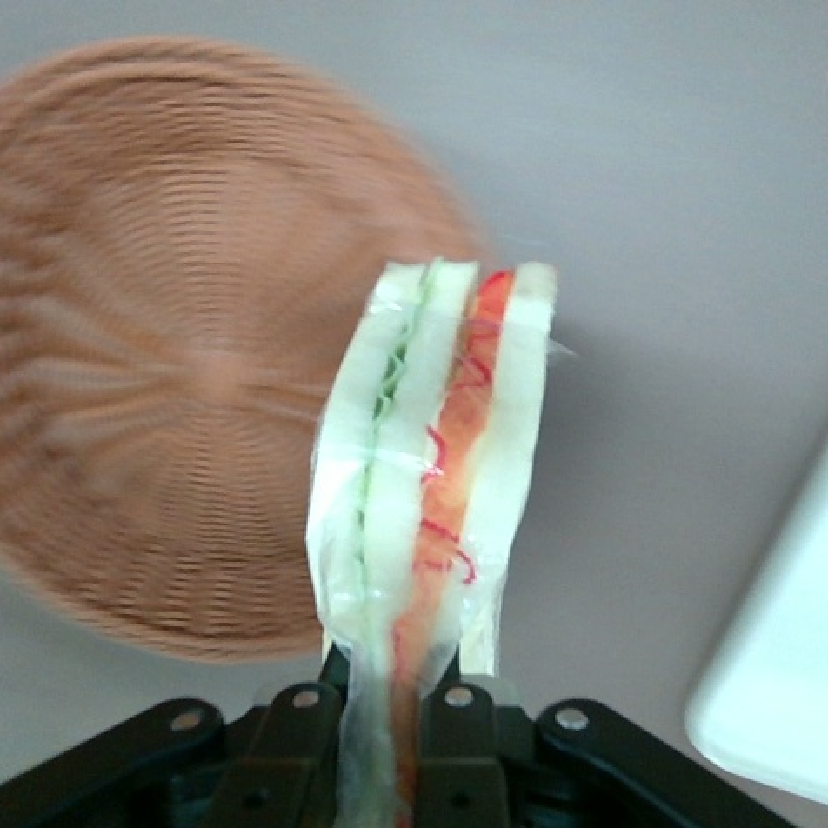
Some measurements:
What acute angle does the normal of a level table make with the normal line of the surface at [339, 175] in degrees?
about 54°
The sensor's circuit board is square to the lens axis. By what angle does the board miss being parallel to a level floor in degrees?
about 18°
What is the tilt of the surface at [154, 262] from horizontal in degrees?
about 1°
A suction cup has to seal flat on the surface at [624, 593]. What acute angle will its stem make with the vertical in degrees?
about 0°
